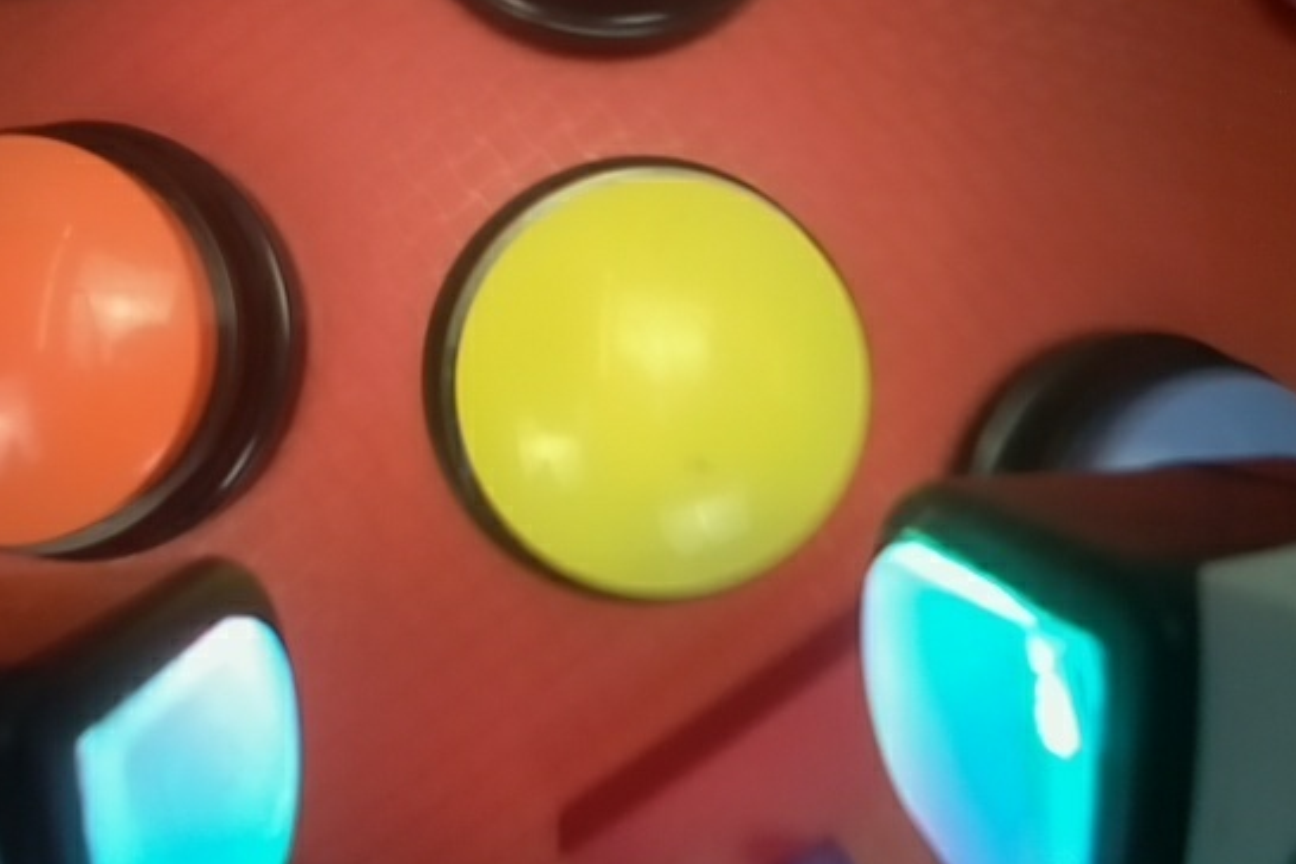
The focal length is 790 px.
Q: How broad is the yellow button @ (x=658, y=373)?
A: about 7.9 cm
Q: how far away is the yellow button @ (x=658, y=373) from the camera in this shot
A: about 12.9 cm
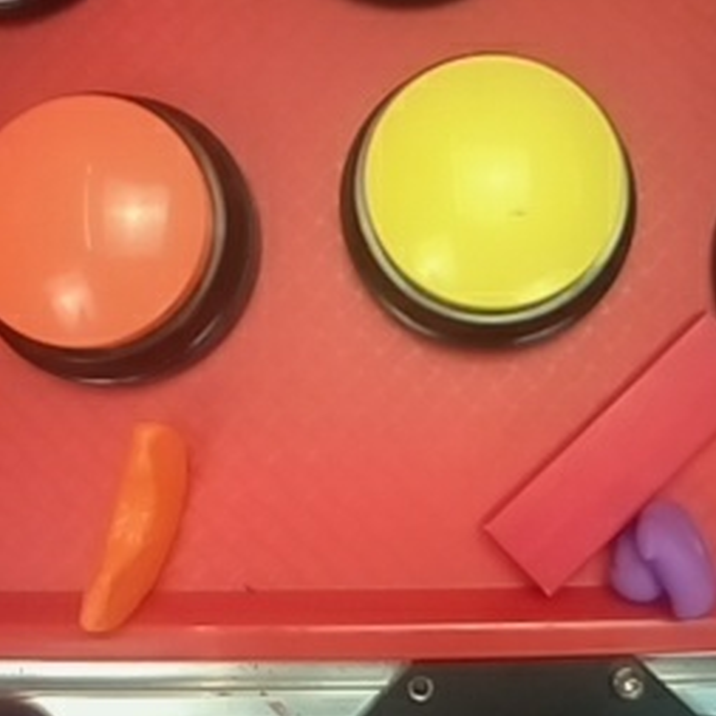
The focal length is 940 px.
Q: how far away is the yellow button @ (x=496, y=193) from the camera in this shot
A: about 25.1 cm
